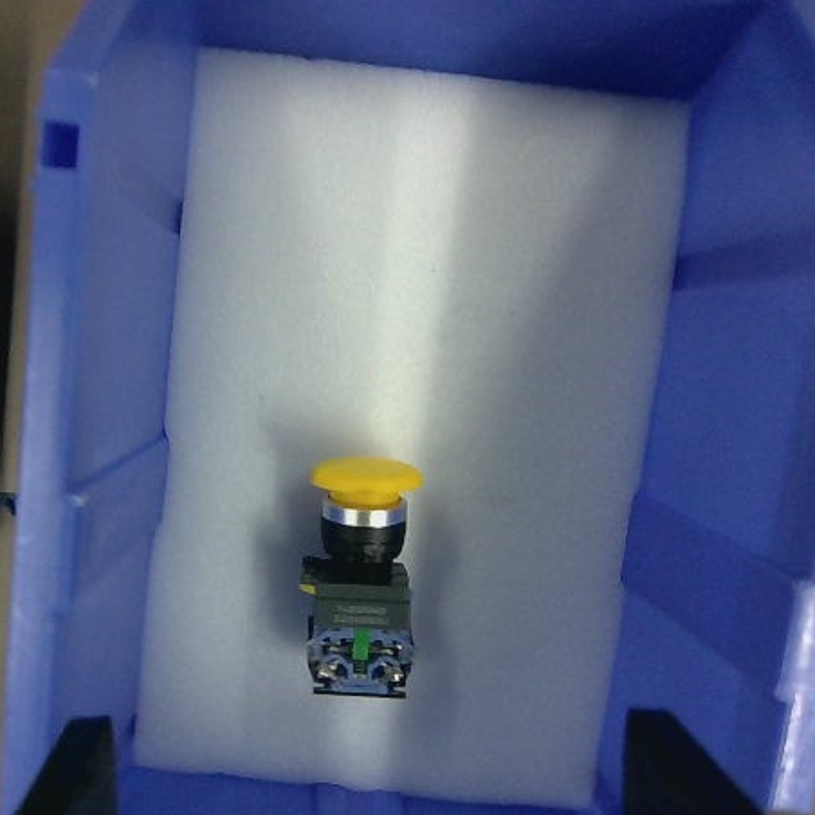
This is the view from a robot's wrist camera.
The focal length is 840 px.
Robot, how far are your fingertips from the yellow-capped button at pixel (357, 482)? 11.6 centimeters
